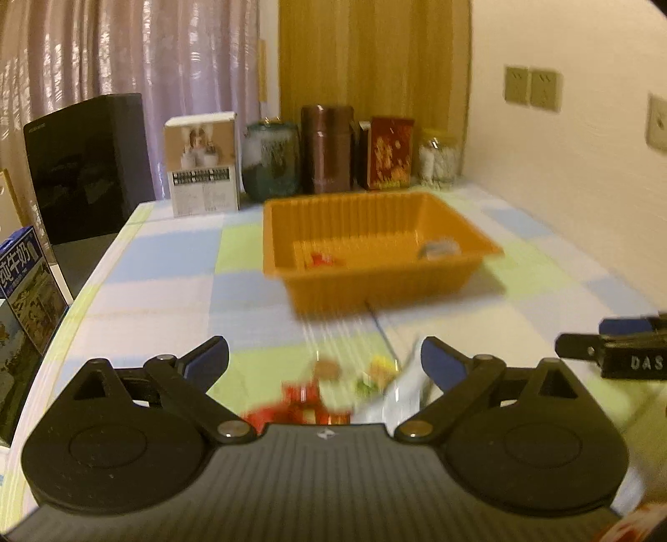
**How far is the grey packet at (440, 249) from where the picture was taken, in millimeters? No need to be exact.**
about 316 millimetres

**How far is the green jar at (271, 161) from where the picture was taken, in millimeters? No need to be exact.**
about 572 millimetres

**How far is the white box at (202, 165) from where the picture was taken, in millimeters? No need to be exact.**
about 518 millimetres

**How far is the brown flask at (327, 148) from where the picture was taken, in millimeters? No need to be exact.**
about 599 millimetres

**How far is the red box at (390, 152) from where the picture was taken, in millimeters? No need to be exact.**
about 637 millimetres

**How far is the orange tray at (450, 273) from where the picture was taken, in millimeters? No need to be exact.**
about 335 millimetres

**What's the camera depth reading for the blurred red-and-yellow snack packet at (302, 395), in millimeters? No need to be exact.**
about 222 millimetres

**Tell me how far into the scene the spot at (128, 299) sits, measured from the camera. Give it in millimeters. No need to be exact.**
about 340 millimetres

